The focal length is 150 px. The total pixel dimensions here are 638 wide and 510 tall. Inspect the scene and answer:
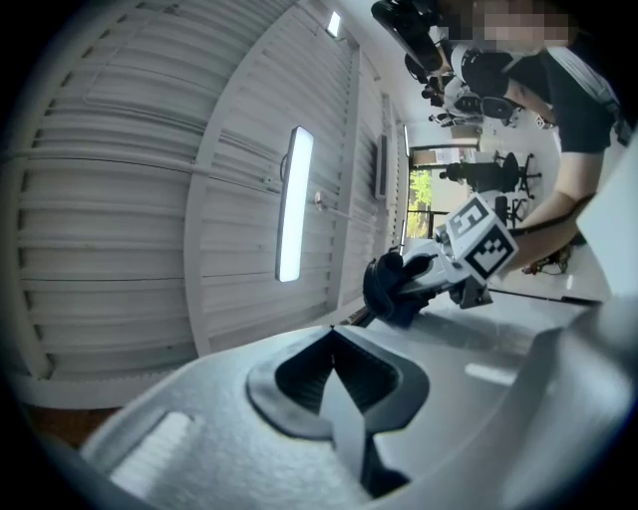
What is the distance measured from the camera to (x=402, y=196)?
3.94 m

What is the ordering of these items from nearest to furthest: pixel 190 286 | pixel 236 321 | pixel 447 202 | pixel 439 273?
pixel 439 273
pixel 190 286
pixel 236 321
pixel 447 202

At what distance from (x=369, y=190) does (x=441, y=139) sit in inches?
154.78

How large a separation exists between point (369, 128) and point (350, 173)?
1.51 meters

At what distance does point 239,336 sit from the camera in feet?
3.57

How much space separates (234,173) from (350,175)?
140.9 cm

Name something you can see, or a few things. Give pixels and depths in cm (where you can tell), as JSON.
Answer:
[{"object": "cloth", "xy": [394, 290], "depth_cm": 19.4}, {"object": "person", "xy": [568, 90]}]

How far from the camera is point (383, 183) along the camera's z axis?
7.982 feet

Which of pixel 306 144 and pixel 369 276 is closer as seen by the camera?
pixel 369 276

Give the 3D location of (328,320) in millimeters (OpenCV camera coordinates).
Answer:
(52, 778, 1690)

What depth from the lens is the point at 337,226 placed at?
1.93 metres

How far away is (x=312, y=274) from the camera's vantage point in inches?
68.08

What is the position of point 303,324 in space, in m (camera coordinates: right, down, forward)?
(-0.240, 0.821, 1.665)

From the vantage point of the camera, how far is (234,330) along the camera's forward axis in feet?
3.46

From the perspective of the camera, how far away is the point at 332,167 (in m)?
1.74

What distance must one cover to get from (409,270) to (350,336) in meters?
0.19

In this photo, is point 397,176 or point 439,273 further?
point 397,176

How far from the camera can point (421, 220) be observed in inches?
161.75
